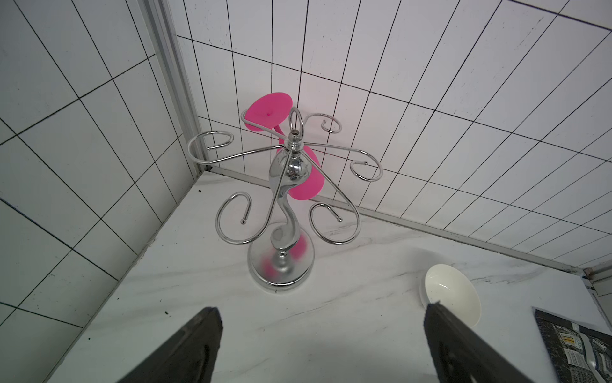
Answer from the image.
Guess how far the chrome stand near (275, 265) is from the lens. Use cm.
45.2

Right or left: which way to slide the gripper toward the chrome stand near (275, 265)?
left

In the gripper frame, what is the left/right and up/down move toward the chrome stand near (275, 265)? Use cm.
left 8.3; down 24.5

